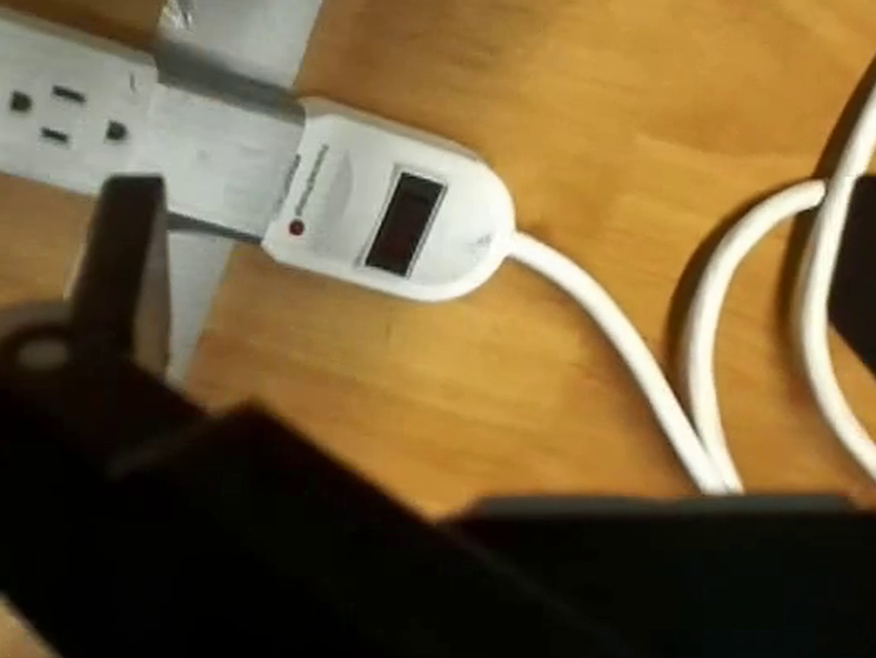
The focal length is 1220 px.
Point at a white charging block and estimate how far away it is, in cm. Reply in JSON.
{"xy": [395, 219], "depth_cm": 38.2}
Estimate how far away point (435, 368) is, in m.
0.438
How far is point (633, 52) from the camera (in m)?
0.422
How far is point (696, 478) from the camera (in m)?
0.446
